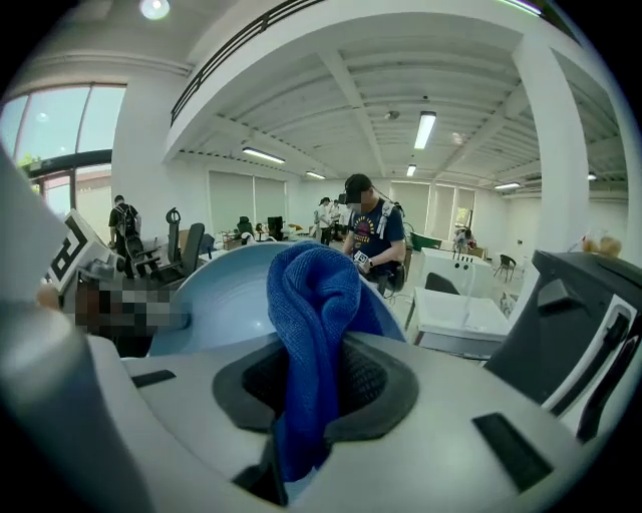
- In terms of depth, which comes first from the camera: the surface at (221, 170) or the surface at (277, 213)?
= surface at (221, 170)
- In the actual world, the surface at (183, 216) is how far from the surface at (275, 196)? Report lengths in feet. Round it. Just the number.
= 10
- please estimate depth for the surface at (183, 216)
Report lengths in feet. Round it. Just the number.
= 10
